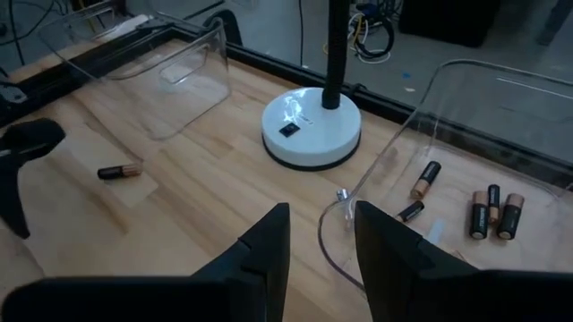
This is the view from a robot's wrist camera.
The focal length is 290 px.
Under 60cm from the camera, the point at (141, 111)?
Yes

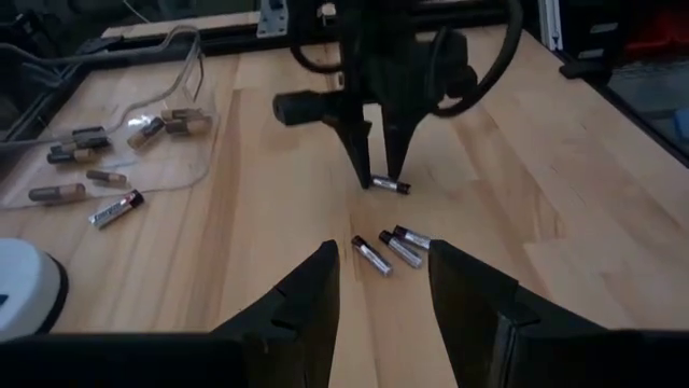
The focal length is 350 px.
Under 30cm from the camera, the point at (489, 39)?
No

